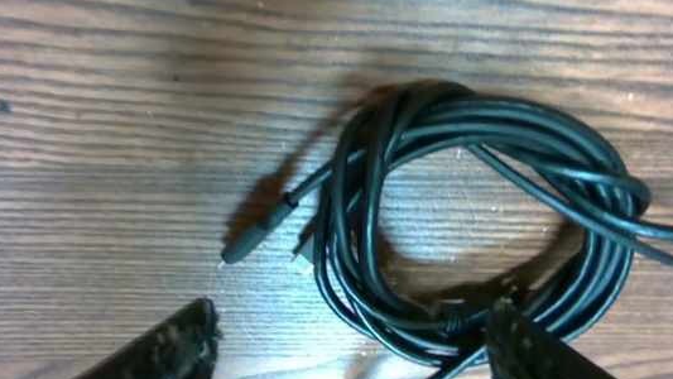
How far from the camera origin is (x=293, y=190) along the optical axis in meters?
0.144

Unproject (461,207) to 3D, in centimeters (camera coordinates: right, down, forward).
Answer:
(4.6, 0.7, 14.8)

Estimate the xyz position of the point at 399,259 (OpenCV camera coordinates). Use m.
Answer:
(0.025, 0.027, 0.159)

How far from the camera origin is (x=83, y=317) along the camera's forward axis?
171 mm

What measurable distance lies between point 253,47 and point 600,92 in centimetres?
11.2

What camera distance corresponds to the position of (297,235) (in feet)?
0.503

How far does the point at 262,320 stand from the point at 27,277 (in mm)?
89

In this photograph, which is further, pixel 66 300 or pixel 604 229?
pixel 66 300

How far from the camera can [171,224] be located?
0.494 feet

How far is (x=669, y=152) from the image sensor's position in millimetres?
138

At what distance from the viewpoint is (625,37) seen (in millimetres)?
120

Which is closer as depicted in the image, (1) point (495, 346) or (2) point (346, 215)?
(1) point (495, 346)

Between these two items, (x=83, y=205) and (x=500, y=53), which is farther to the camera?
(x=83, y=205)

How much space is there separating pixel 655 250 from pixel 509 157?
6.3cm

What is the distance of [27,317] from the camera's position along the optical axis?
0.171 m

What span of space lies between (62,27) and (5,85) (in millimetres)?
27

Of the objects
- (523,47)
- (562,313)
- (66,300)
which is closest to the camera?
(523,47)

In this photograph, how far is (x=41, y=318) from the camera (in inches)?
6.75

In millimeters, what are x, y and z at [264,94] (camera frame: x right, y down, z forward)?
(-22, -30, 129)

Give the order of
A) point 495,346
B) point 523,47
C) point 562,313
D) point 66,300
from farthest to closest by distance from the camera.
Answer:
point 66,300 > point 562,313 > point 523,47 > point 495,346

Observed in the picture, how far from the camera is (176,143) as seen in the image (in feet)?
0.447

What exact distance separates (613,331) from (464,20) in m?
0.157

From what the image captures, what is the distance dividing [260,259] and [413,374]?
3.66 inches
